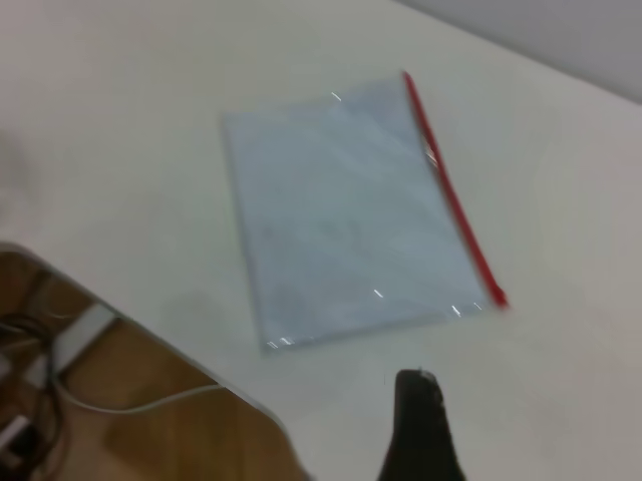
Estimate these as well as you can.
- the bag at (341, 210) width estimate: 23.2 centimetres
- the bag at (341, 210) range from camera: 64.1 centimetres
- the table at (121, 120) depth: 70.4 centimetres
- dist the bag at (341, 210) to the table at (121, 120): 27.9 centimetres
